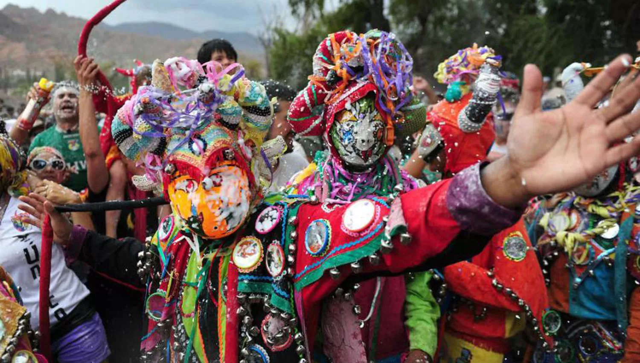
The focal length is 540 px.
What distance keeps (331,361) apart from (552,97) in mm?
7503

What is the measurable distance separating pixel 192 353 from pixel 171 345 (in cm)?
16

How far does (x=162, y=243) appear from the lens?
77.3 inches

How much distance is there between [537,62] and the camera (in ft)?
50.9

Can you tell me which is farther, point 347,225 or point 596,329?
point 596,329

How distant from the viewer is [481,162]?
4.23 ft

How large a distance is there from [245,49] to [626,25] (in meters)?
68.8

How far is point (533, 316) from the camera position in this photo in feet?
8.93

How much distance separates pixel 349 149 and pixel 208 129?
0.77 m

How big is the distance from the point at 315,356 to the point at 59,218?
51.0 inches

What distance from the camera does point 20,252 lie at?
8.14 ft

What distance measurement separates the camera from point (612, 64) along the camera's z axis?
1.13 m

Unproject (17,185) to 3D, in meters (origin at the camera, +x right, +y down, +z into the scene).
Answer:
(-1.46, 0.02, 2.63)

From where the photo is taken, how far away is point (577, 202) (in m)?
3.17

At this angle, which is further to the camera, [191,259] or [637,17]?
[637,17]

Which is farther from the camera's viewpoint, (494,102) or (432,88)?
(432,88)

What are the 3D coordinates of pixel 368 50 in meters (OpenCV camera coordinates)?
(0.20, -0.54, 2.26)

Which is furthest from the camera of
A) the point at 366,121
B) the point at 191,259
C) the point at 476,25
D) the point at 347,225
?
the point at 476,25

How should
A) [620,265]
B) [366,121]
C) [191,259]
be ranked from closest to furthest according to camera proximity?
[191,259]
[366,121]
[620,265]

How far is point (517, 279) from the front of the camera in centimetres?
271

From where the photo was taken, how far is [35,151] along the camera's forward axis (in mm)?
3268

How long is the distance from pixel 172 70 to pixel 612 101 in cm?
123

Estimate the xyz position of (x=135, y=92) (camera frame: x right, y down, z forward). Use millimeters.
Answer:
(-1271, -608, 3730)
